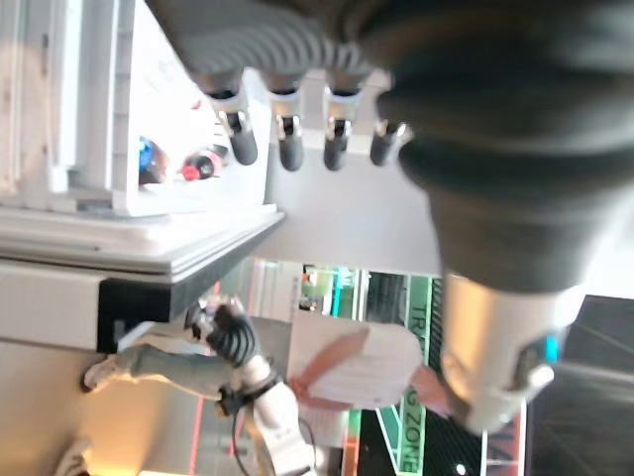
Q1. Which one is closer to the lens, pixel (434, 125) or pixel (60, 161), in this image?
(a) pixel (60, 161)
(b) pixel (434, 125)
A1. b

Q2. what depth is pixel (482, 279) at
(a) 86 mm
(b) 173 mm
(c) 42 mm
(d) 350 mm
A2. a

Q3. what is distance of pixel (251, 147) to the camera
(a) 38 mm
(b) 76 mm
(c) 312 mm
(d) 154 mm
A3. d

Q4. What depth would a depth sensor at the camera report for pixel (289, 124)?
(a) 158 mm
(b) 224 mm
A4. a

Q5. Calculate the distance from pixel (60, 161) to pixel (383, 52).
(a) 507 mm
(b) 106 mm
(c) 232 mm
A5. c

